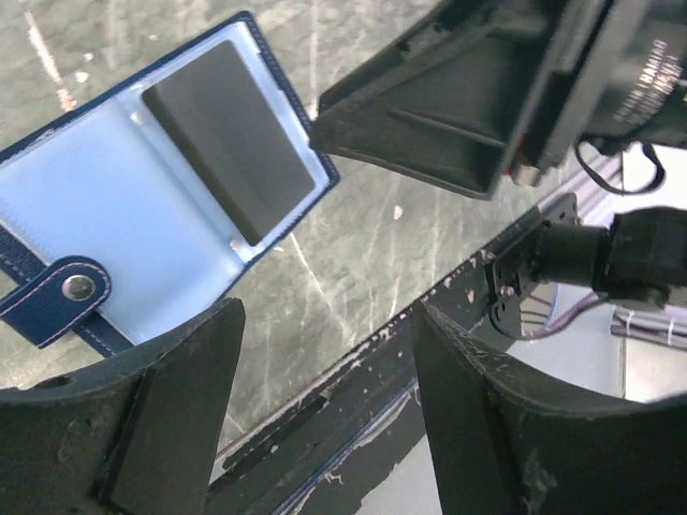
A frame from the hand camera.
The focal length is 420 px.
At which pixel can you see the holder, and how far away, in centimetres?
x=97, y=204, 16.2 cm
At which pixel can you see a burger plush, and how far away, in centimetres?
Not in this picture
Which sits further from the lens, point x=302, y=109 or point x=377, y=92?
point x=302, y=109
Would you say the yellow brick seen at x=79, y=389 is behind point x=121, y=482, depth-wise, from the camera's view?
Not in the image
